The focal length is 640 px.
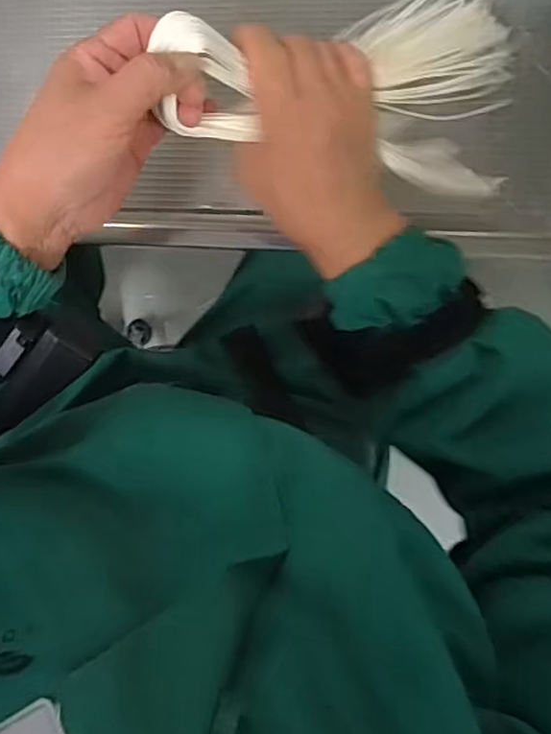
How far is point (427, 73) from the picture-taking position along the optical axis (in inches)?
15.04

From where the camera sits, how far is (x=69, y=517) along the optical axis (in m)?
0.304

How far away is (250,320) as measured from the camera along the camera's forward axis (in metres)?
0.575

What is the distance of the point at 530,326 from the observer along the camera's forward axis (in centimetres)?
40.4

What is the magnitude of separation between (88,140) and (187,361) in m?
0.302

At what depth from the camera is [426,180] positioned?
1.424 ft

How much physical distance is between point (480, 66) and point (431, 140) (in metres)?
0.111

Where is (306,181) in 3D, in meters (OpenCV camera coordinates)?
(0.017, -0.113, 0.371)

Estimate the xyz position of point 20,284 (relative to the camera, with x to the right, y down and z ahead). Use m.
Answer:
(-0.130, -0.043, 0.305)

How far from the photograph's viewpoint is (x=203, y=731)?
24.0cm

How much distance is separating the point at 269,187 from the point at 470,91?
13.4 centimetres

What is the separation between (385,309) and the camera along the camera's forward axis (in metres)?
0.391

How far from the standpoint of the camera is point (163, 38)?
297 millimetres

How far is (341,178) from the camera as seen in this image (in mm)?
372

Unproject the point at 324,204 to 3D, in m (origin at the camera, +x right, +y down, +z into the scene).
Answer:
(0.027, -0.100, 0.377)
